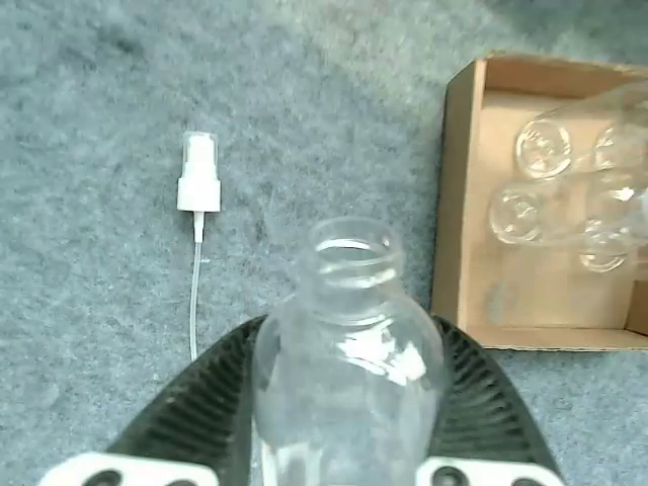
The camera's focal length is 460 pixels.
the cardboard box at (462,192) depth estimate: 0.248 m
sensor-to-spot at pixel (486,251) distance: 0.290 m
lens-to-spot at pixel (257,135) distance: 0.262 m
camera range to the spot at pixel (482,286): 0.291 m
